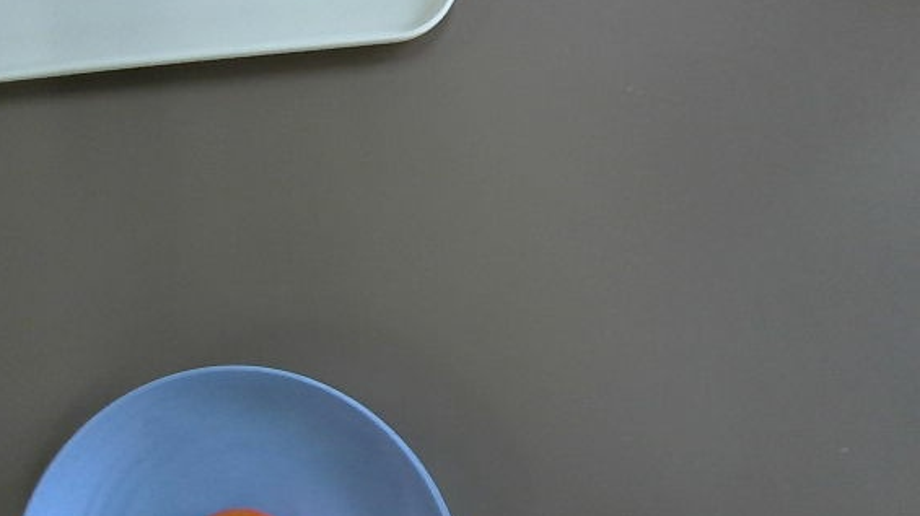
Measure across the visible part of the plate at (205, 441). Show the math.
True size: about 19.7 cm
Opposite edges: (35, 491), (437, 491)
Size in pixels = 437 - 35 = 402 px
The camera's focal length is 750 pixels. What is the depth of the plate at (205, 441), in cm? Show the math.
Depth = focal length * true size / size in pixels = 750 * 19.7 / 402 = 36.8 cm
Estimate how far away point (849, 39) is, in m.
0.377
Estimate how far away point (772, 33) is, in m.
0.380
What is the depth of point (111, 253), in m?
0.407
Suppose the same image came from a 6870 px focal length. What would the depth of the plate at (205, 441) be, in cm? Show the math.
Depth = focal length * true size / size in pixels = 6870 * 19.7 / 402 = 336.7 cm
